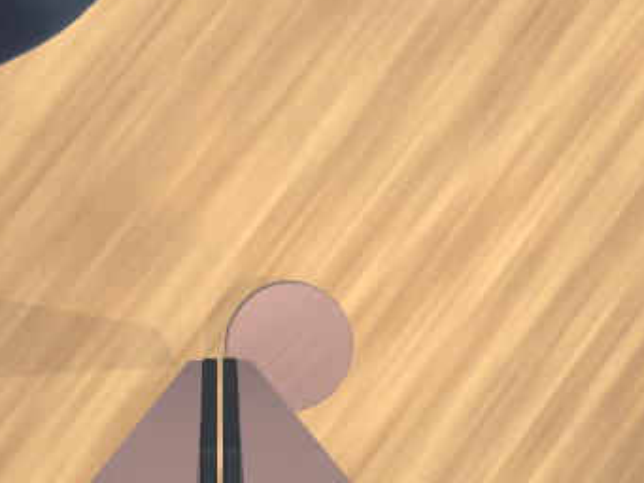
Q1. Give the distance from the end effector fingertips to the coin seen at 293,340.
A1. 0.014 m from the fingertips.

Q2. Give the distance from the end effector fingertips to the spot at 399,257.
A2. 0.037 m from the fingertips.

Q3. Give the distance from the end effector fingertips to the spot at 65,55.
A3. 0.058 m from the fingertips.

